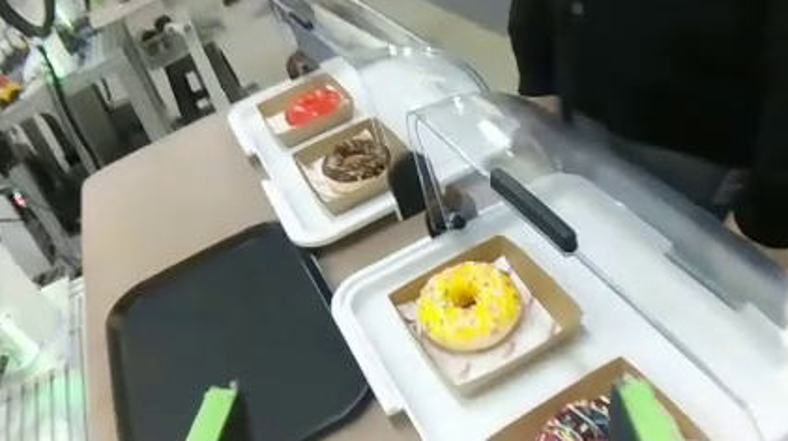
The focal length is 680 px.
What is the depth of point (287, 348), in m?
0.679
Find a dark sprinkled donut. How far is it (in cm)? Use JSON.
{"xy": [581, 423], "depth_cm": 45.1}
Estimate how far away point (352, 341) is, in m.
0.616
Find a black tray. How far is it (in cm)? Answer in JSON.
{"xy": [240, 311], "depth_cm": 75.9}
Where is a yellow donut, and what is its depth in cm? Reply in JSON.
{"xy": [468, 307], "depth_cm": 59.9}
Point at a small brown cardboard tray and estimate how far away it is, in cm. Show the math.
Location: (553, 316)
Opposite edges: (422, 349), (549, 276)
Span in the image = sqrt((549 - 422)^2 + (349 - 276)^2) = 146 px
Actual span ≈ 12.7 cm
Depth = focal length * actual span / span in the image = 680 * 12.7 / 146 = 59.2 cm
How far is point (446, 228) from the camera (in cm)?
70.6
